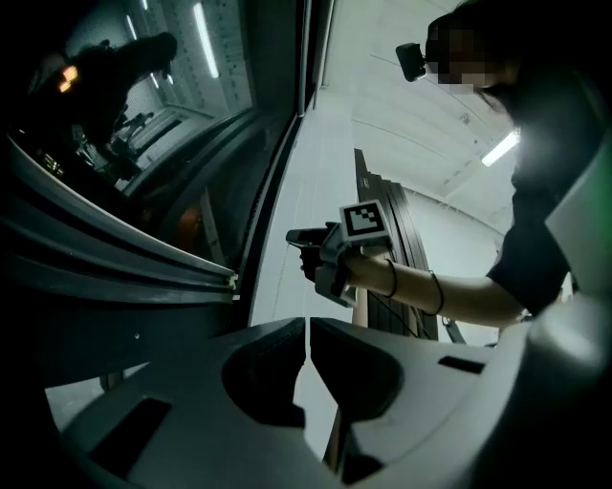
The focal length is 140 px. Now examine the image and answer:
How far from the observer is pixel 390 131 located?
1.289 meters

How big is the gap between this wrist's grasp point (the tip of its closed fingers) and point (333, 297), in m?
0.097

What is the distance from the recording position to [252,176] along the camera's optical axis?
31.3cm

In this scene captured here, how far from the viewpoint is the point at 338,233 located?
0.205 metres

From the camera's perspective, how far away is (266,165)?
0.370m

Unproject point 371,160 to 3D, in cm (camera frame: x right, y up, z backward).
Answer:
(87.0, 117.4, -173.4)

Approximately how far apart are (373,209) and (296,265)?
23.5cm

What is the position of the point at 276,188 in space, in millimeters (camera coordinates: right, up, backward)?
(-93, 167, -400)

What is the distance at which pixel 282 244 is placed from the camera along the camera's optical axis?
15.01 inches

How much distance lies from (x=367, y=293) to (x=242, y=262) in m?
0.379

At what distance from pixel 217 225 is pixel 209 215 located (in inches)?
1.02

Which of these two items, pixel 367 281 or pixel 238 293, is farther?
pixel 238 293

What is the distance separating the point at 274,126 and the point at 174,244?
1.527 feet

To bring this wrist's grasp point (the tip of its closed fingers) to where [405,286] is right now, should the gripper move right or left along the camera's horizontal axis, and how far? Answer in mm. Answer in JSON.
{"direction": "right", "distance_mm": 126}

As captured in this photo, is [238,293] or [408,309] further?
[408,309]

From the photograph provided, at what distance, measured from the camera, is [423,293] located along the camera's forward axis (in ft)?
0.531

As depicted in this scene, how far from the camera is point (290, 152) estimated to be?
457 mm

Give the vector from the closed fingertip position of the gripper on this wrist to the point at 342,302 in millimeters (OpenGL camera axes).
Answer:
(42, -30, -90)

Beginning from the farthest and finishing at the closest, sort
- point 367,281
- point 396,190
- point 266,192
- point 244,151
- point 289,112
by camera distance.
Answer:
1. point 396,190
2. point 289,112
3. point 266,192
4. point 244,151
5. point 367,281

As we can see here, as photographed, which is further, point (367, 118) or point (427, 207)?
point (427, 207)

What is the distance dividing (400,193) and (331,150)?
48.3 centimetres

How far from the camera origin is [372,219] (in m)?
0.193

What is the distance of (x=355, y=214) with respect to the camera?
205mm

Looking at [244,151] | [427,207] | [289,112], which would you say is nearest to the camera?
[244,151]

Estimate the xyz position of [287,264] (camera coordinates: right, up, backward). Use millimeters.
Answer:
(-54, -48, -366)

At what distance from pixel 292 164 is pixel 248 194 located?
0.848 ft

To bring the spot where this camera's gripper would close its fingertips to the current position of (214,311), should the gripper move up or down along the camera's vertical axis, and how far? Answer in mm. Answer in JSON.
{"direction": "down", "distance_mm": 69}
